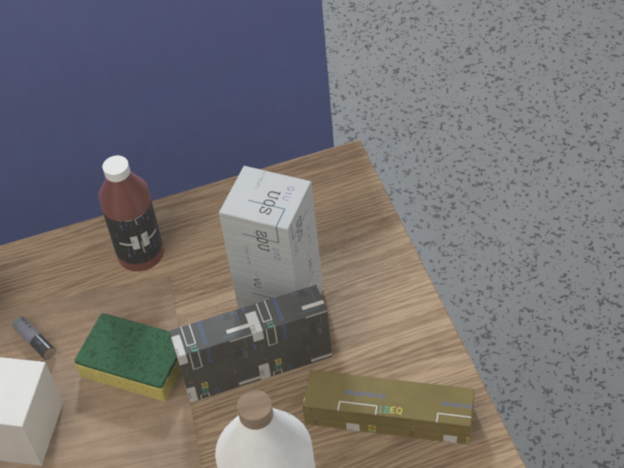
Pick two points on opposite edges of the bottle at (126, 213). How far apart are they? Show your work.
True size ≈ 5.9 cm
Edges: (105, 220), (152, 206)
Size in the image = √((152 - 105)² + (220 - 206)²) = 49 px
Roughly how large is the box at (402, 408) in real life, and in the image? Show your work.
True size ≈ 18.6 cm
Edges: (304, 397), (472, 416)
Size in the image = √((472 - 304)² + (416 - 397)²) = 169 px
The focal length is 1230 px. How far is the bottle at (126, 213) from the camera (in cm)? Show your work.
Distance = focal length · true size / size in the image = 1230 · 5.9 / 49 = 148.1 cm
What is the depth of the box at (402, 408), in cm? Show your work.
Distance = focal length · true size / size in the image = 1230 · 18.6 / 169 = 135.4 cm
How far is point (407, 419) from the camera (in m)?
1.347
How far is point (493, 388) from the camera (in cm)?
230.2
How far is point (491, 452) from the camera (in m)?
1.359
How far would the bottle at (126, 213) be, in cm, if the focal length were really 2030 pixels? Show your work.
Distance = focal length · true size / size in the image = 2030 · 5.9 / 49 = 244.4 cm
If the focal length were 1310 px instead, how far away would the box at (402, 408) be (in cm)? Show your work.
Distance = focal length · true size / size in the image = 1310 · 18.6 / 169 = 144.2 cm
